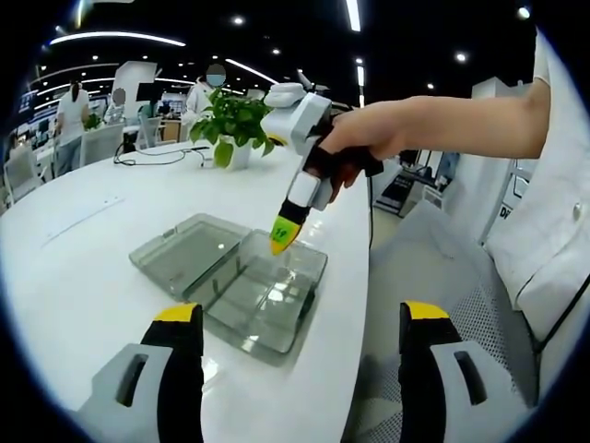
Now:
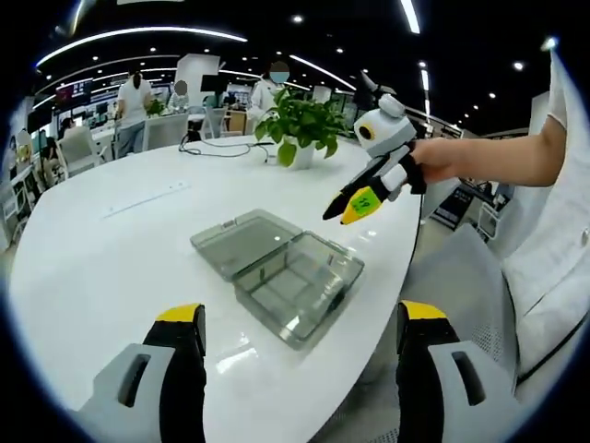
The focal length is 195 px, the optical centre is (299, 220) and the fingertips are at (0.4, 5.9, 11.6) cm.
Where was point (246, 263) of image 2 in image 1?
[196, 276]
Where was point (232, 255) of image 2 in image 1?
[179, 268]
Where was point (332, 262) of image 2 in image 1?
[290, 260]
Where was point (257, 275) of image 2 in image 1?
[210, 288]
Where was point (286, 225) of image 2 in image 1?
[232, 227]
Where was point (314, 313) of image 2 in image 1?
[284, 319]
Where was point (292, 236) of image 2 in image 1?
[241, 238]
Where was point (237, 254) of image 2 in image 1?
[184, 267]
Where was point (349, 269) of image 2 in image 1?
[312, 265]
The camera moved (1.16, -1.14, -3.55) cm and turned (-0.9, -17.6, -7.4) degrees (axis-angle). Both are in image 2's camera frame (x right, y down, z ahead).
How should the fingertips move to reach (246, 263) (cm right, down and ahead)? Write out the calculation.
In image 1: (196, 276)
Lens distortion: too large to triangulate
Estimated depth: about 27.2 cm
Right of the camera: about -7.7 cm
Down from the camera: about 6.3 cm
From the fingertips = (right, down, depth) - fingertips = (-7.7, 6.3, 27.2) - (0.4, 5.9, 11.6) = (-8.1, 0.4, 15.6) cm
If I closed now, would that point be between the fingertips? no
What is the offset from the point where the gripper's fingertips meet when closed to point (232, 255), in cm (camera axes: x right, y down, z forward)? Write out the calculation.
In image 1: (179, 268)
Lens distortion: too large to triangulate
Estimated depth: about 28.2 cm
Right of the camera: about -10.1 cm
Down from the camera: about 5.3 cm
From the fingertips = (right, down, depth) - fingertips = (-10.1, 5.3, 28.2) - (0.4, 5.9, 11.6) = (-10.5, -0.6, 16.6) cm
If I closed now, would that point be between the fingertips? no
